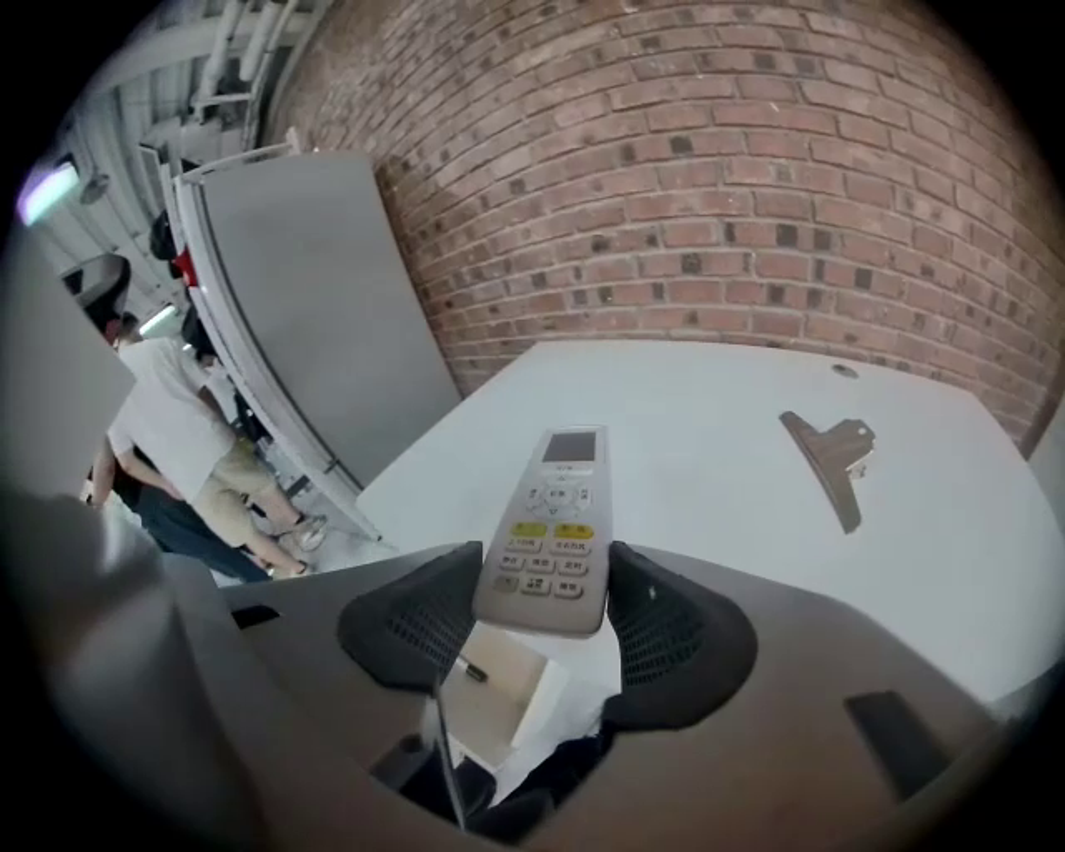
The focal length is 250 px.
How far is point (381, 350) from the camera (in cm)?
65.2
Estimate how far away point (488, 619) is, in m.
0.080
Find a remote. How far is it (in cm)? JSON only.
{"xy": [544, 569], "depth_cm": 9.1}
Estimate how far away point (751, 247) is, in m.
0.332
